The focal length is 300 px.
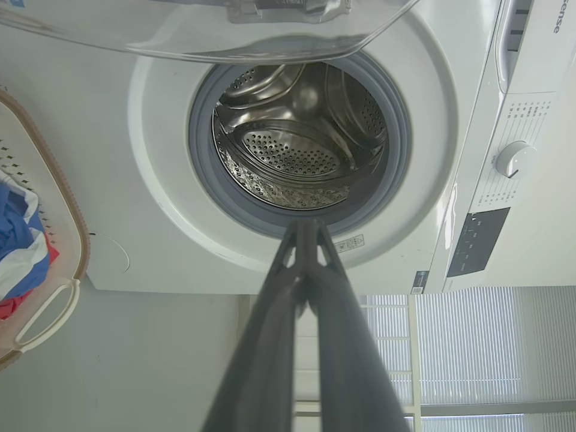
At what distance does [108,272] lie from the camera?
0.641 m

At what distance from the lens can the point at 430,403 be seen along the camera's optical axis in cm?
177.4

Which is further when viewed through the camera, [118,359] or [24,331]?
[118,359]

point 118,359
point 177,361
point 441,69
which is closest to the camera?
point 441,69

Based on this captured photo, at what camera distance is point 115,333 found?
2.580 feet

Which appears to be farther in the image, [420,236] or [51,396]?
[51,396]

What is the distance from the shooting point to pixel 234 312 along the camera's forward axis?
5.730 feet

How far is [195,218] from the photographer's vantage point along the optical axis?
1.810 ft

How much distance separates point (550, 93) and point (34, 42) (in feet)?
2.292

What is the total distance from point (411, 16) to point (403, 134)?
0.153m

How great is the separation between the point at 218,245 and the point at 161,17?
36.9 centimetres

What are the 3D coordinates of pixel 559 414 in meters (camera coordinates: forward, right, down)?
(1.566, 1.615, 1.197)

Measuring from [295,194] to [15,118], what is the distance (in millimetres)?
395

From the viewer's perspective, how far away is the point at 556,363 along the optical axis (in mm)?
1627

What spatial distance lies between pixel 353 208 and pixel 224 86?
0.933ft

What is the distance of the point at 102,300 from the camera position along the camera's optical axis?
29.19 inches

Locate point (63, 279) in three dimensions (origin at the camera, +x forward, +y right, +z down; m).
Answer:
(0.471, -0.334, 0.095)

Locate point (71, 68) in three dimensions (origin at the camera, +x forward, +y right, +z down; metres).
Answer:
(0.409, -0.289, -0.197)

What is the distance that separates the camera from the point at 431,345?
1838 millimetres

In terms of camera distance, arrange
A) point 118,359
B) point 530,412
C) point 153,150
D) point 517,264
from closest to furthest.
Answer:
1. point 153,150
2. point 517,264
3. point 118,359
4. point 530,412

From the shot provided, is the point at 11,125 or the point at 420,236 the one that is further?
the point at 420,236

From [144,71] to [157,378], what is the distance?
925 millimetres

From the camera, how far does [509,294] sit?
66.47 inches
